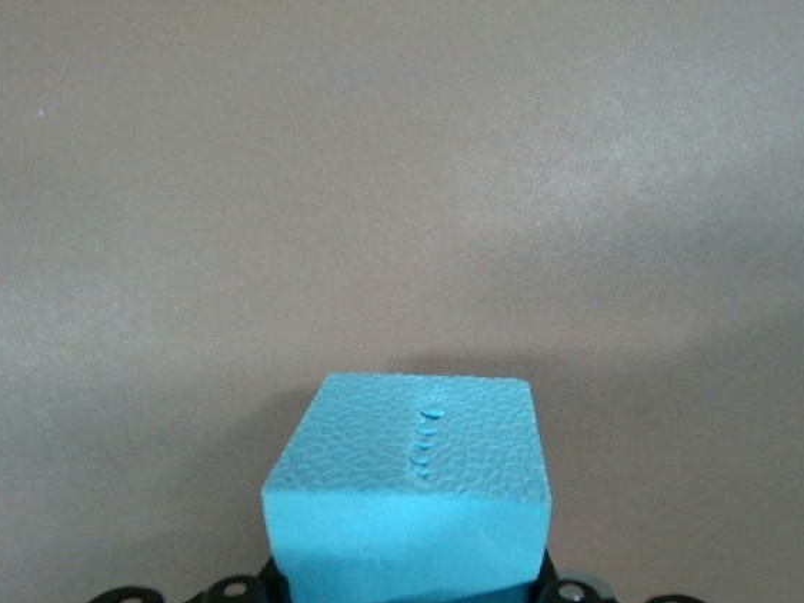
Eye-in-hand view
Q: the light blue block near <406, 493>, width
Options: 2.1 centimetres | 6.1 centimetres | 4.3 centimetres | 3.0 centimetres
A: 6.1 centimetres
